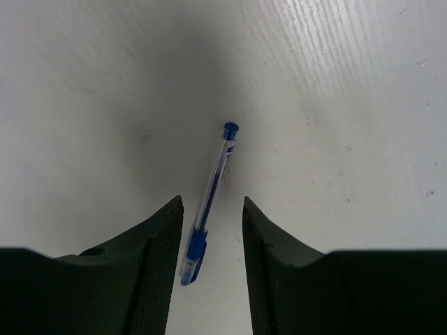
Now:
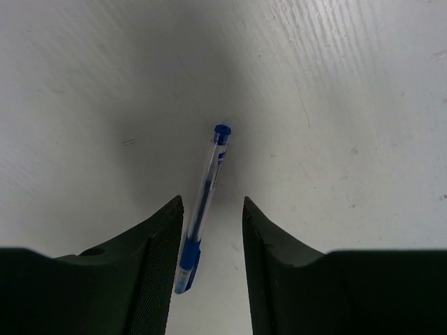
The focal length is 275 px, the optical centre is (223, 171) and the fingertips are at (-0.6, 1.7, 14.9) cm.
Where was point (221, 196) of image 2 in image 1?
[227, 190]
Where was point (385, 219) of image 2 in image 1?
[377, 213]
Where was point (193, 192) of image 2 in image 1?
[202, 185]
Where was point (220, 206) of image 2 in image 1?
[225, 199]
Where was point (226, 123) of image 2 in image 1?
[234, 120]
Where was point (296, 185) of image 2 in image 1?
[296, 180]
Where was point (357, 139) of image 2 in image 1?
[351, 137]
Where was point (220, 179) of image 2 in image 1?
[227, 173]
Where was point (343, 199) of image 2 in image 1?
[339, 194]
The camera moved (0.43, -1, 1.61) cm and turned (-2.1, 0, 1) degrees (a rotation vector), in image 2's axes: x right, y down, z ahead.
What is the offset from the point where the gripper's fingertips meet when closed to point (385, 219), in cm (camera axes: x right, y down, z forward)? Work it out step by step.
Same point in image 1: (377, 213)
Lens distortion: small
Corrected for the turn = (377, 213) rotated by (2.1, 0, -1) degrees = (377, 200)
Parallax in y = 200 - 219 = -19 px
Pixels from centre = 200 - 171 = 29 px
Depth = (focal length * move down - pixels from centre * move ahead) / parallax = (275 * (-1) - 29 * 1.61) / (-19) = (-275 - 46.69) / (-19) = -321.69 / (-19) = 16.9 cm
Right of the camera ~ 10.1 cm
Down from the camera ~ 3.0 cm
From the fingertips = (right, down, depth) - fingertips = (10.1, 3.0, 16.9) - (-0.6, 1.7, 14.9) = (10.7, 1.3, 2.0) cm
Is that point where the fingertips would close? no
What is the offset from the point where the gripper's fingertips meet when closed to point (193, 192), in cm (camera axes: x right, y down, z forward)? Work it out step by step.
Same point in image 1: (202, 185)
Lens distortion: small
Corrected for the turn = (202, 185) rotated by (2.1, 0, -1) degrees = (202, 175)
Parallax in y = 175 - 192 = -17 px
Pixels from centre = 175 - 171 = 4 px
Depth = (focal length * move down - pixels from centre * move ahead) / parallax = (275 * (-1) - 4 * 1.61) / (-17) = (-275 - 6.44) / (-17) = -281.44 / (-17) = 16.6 cm
Right of the camera = (x - centre x) * depth / focal length = (193 - 223) * 16.6 / 275 = -1.8 cm
Down from the camera = (y - centre y) * depth / focal length = (192 - 171) * 16.6 / 275 = 1.3 cm
From the fingertips = (right, down, depth) - fingertips = (-1.8, 1.3, 16.6) - (-0.6, 1.7, 14.9) = (-1.2, -0.4, 1.7) cm
Is that point where the fingertips would close? maybe
